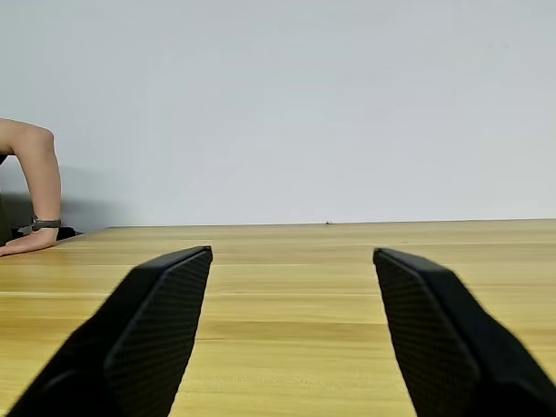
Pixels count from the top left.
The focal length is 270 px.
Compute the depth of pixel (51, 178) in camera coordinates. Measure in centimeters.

64.9 centimeters

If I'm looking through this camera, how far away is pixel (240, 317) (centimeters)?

29.7 centimeters

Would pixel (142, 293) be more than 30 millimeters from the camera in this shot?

Yes

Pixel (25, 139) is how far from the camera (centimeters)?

62.1 centimeters

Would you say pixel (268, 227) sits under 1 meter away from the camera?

Yes

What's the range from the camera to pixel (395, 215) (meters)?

0.694 meters

